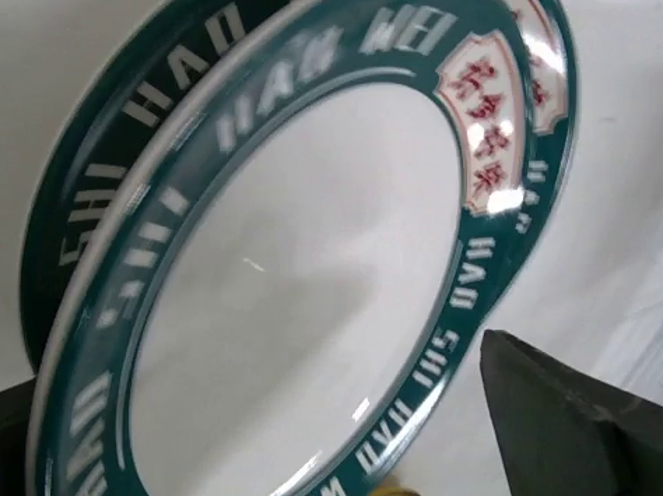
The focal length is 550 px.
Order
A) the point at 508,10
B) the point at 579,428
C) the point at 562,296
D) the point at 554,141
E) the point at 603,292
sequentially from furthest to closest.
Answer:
the point at 603,292 > the point at 562,296 > the point at 554,141 > the point at 508,10 > the point at 579,428

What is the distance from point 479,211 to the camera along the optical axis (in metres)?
0.195

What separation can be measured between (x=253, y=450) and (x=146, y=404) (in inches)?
1.91

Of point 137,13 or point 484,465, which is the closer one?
point 137,13

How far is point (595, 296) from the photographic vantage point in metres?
0.332

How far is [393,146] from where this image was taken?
0.158 metres

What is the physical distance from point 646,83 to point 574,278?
11.2 centimetres

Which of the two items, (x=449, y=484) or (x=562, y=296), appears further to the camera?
(x=449, y=484)

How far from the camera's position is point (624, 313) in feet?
1.247

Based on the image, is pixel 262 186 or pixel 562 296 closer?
pixel 262 186

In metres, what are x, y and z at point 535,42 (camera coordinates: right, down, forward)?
(0.057, -0.057, 0.156)

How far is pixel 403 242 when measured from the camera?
187mm

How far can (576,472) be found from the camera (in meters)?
0.086

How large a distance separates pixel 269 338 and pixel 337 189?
0.173ft

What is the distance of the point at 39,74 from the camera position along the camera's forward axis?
0.349 ft

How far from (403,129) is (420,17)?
0.040 metres

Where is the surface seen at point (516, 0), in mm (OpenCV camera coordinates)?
(47, -63, 142)

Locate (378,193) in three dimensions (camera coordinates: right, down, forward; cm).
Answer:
(1.4, -1.6, 16.7)

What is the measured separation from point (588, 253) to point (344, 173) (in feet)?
0.629

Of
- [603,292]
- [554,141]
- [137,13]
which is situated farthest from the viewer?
[603,292]

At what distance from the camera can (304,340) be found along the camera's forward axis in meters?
0.184

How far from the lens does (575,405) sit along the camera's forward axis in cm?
8.8

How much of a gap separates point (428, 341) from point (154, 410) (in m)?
0.115
